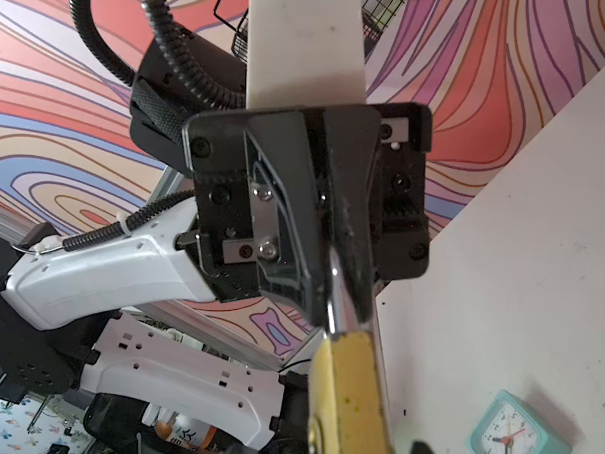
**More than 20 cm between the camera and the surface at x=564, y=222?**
yes

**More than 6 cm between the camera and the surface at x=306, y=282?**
yes

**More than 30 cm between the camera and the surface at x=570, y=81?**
yes

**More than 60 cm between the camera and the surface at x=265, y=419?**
no

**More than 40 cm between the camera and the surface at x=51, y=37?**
yes

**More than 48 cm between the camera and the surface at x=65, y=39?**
yes

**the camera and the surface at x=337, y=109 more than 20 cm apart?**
no

